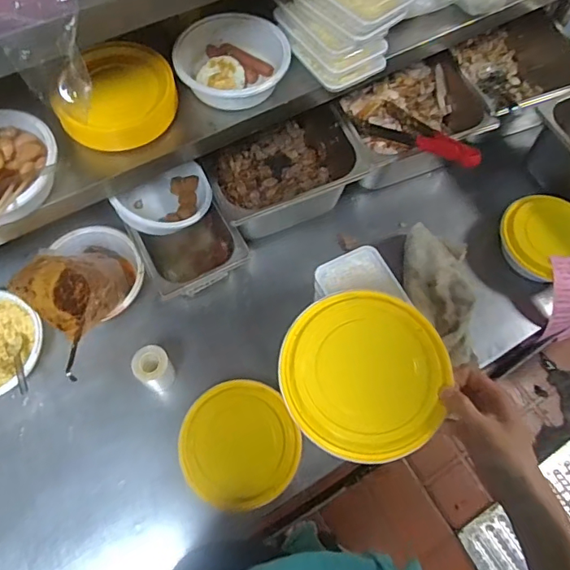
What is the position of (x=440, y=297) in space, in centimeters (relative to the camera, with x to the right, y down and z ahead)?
(26.5, 1.8, 85.9)

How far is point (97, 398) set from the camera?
0.824 metres

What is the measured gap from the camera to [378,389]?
0.503 metres

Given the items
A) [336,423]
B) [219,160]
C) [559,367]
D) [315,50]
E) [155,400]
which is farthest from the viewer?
[559,367]

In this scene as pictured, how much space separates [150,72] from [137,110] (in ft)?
0.196

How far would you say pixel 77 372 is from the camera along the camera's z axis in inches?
32.55

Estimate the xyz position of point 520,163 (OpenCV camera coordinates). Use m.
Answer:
(0.508, -0.264, 1.067)

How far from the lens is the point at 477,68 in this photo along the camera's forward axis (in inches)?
43.18

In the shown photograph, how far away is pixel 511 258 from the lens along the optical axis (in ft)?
3.024

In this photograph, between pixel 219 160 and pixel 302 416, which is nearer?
pixel 302 416

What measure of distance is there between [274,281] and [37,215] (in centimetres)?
43.0

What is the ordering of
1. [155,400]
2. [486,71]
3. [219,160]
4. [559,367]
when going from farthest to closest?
[559,367], [486,71], [219,160], [155,400]

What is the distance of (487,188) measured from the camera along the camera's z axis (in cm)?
117.4

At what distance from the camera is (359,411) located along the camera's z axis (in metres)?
0.499

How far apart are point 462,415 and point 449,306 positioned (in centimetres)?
38.8

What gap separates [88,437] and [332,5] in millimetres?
735

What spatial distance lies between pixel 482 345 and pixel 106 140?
702mm

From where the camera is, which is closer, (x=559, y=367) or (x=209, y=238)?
(x=209, y=238)

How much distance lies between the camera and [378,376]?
1.666ft

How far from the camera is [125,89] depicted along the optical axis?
2.318 ft

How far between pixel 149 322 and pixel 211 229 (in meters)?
0.197

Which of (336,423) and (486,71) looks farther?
(486,71)

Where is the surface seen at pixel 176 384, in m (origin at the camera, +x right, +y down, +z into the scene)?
(-0.186, 0.166, 0.867)
